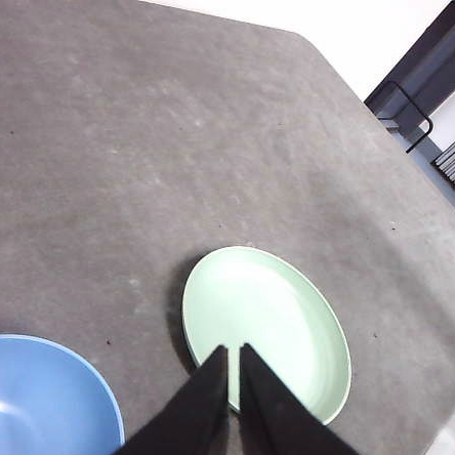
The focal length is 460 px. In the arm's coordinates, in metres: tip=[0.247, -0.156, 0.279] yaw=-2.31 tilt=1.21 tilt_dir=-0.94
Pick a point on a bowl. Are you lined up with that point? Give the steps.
Bowl: pixel (3, 415)
Going straight down, the gripper lands: below the image
Error right in the image ≈ -0.051 m
Error up in the image ≈ 0.084 m
Image right, in the arm's axes = (cos(yaw), sin(yaw)) = (cos(-2.31), sin(-2.31)) = (-0.674, -0.739)
Image up, in the arm's axes = (-sin(yaw), cos(yaw)) = (0.739, -0.674)
Move = error right × image right + error up × image up = -0.051 × (-0.674, -0.739) + 0.084 × (0.739, -0.674) = (0.096, -0.019) m
Target = tip + move = (0.247, -0.156) + (0.096, -0.019) = (0.343, -0.175) m
Length of the move = √(0.096² + (-0.019)²) = 0.098 m
Lined up (within 0.02 m)? 0.098 ≥ 0.02, so no
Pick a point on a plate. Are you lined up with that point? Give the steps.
Plate: pixel (267, 326)
Going straight down, the gripper lands: below the image
Error right in the image ≈ 0.168 m
Error up in the image ≈ 0.230 m
Image right, in the arm's axes = (cos(yaw), sin(yaw)) = (cos(-2.31), sin(-2.31)) = (-0.674, -0.739)
Image up, in the arm's axes = (-sin(yaw), cos(yaw)) = (0.739, -0.674)
Move = error right × image right + error up × image up = 0.168 × (-0.674, -0.739) + 0.230 × (0.739, -0.674) = (0.057, -0.279) m
Target = tip + move = (0.247, -0.156) + (0.057, -0.279) = (0.304, -0.435) m
Length of the move = √(0.057² + (-0.279)²) = 0.285 m
Lined up (within 0.02 m)? 0.285 ≥ 0.02, so no
